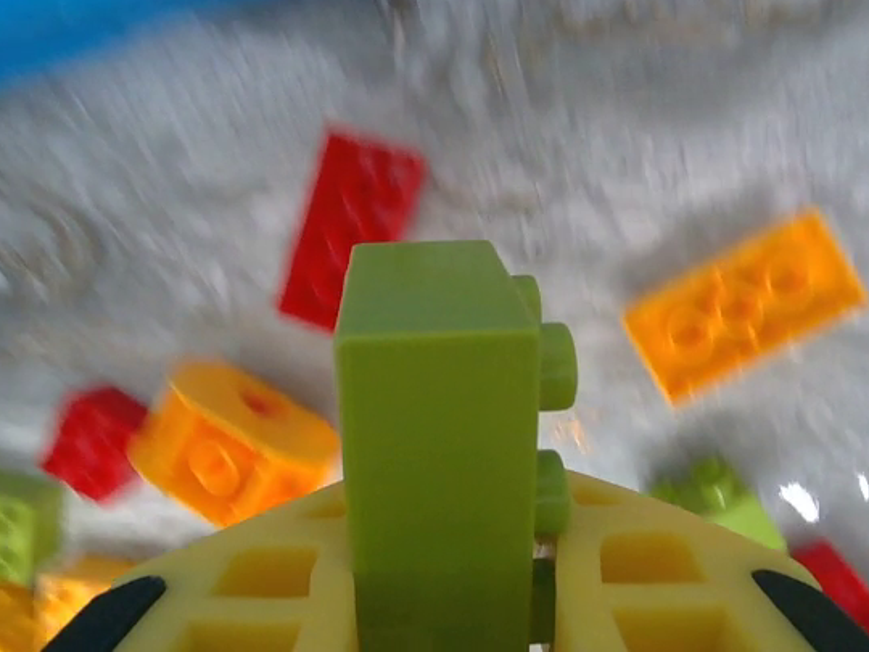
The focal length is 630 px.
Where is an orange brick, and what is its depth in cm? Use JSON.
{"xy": [784, 282], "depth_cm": 18.2}
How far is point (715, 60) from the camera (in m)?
0.201
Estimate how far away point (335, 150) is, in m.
0.200
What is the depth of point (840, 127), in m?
0.196
